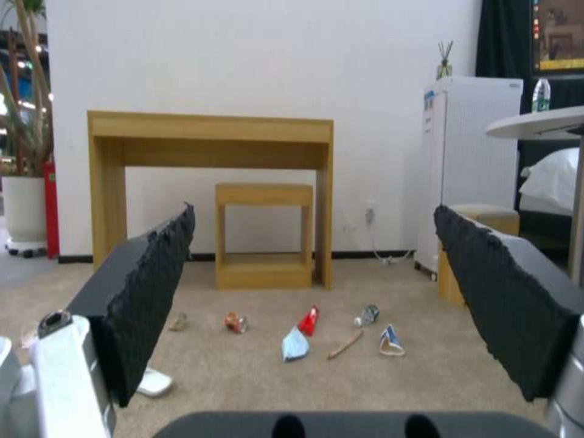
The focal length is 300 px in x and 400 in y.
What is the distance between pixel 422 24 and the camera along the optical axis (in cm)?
241.9

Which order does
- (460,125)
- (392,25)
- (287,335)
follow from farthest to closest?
(392,25)
(460,125)
(287,335)

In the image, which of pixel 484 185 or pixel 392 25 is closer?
pixel 484 185

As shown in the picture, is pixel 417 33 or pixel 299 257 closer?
pixel 299 257

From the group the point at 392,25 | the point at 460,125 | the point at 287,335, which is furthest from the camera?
the point at 392,25

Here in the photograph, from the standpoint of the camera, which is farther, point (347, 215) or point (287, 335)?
point (347, 215)

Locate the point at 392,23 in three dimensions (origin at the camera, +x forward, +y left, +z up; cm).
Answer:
(238.8, -81.4, 119.9)

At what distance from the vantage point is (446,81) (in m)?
1.88

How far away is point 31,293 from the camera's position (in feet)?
5.40

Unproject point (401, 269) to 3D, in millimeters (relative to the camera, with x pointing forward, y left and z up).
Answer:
(2205, -818, -292)

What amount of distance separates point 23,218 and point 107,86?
40.53 inches

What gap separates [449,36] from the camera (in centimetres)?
245.5

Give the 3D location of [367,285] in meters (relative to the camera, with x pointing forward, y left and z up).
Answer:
(1.881, -0.482, -0.325)

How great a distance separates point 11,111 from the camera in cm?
229.5

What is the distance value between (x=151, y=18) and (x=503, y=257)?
258.9 cm

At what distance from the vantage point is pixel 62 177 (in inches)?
83.89

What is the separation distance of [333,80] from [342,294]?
132.9cm

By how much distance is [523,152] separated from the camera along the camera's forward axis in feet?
8.56

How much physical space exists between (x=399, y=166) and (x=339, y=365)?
1730mm

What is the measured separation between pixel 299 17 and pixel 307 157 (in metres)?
0.89

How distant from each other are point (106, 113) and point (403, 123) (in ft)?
7.02

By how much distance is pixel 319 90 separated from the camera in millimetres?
2351

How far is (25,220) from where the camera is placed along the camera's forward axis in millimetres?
2258
